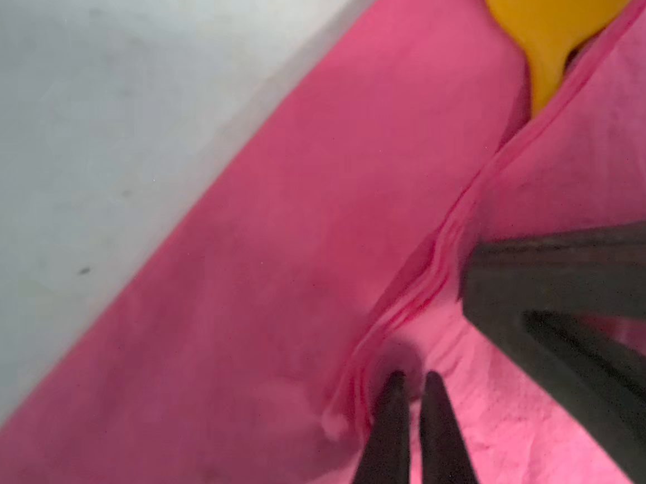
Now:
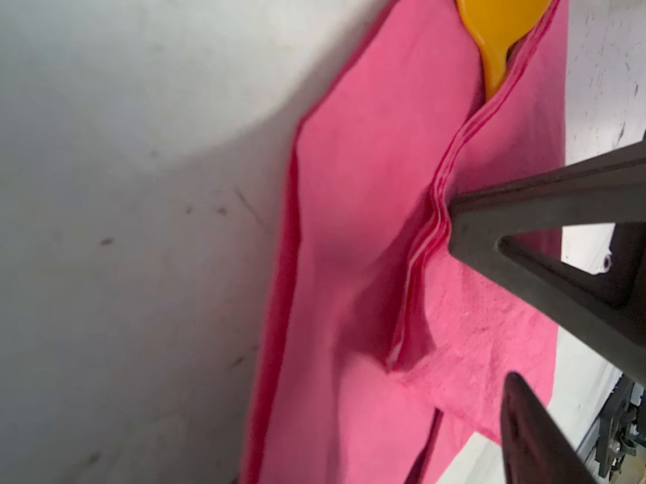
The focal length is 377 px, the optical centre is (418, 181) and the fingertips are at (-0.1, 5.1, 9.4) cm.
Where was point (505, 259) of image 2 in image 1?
[531, 341]
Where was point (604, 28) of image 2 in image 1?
out of view
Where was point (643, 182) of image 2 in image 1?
out of view
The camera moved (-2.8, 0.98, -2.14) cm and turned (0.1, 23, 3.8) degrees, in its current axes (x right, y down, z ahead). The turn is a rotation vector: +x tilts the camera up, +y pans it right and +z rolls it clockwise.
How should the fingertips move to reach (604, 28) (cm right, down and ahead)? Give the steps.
Match in image 1: out of view, so can't triangulate
Depth ≈ 21.2 cm
Right of the camera ≈ 10.5 cm
Down from the camera ≈ -8.1 cm
From the fingertips = (right, down, depth) - fingertips = (10.5, -8.1, 21.2) - (-0.1, 5.1, 9.4) = (10.6, -13.2, 11.8) cm
Would closing now pinch that exact spot? no
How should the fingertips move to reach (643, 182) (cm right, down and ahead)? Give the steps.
Match in image 1: out of view, so can't triangulate
Depth ≈ 9.7 cm
Right of the camera = (x - centre x) · depth / focal length = (643 - 418) · 9.7 / 377 = 5.8 cm
Down from the camera = (y - centre y) · depth / focal length = (182 - 181) · 9.7 / 377 = 0.0 cm
From the fingertips = (right, down, depth) - fingertips = (5.8, 0.0, 9.7) - (-0.1, 5.1, 9.4) = (5.9, -5.1, 0.3) cm
Would closing now pinch that exact spot? no
